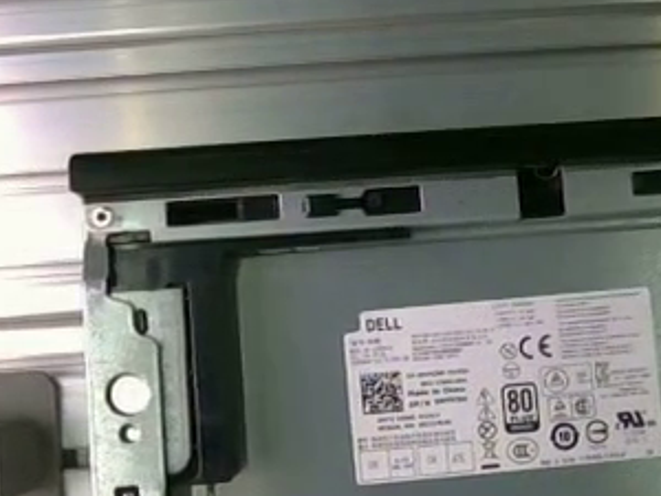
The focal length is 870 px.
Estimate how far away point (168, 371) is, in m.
0.201
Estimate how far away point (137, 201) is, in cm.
20.6
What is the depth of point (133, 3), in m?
0.379
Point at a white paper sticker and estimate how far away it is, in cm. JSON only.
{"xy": [525, 382], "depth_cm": 21.6}
